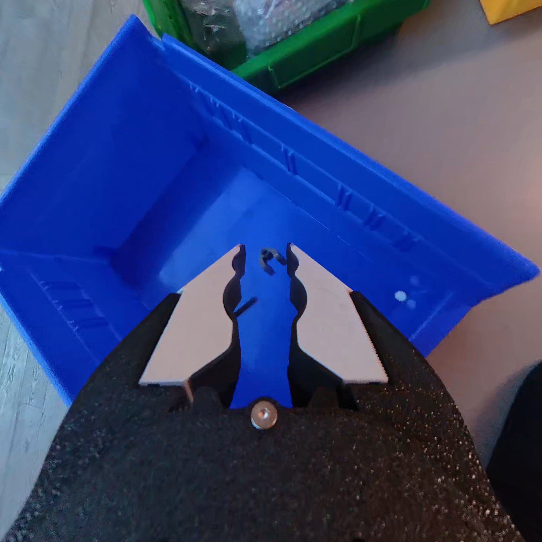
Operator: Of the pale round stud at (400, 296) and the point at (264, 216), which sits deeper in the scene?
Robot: It would be the point at (264, 216).
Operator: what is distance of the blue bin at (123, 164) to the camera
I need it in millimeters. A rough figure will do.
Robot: The camera is 212 millimetres from the blue bin at (123, 164).
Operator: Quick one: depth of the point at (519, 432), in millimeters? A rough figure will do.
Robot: 158 millimetres or so.
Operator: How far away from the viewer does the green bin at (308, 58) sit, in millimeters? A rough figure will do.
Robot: Around 194 millimetres.
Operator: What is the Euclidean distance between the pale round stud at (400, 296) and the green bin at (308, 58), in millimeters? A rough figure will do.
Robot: They're about 216 millimetres apart.
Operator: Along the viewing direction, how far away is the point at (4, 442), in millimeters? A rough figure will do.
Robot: Around 1081 millimetres.
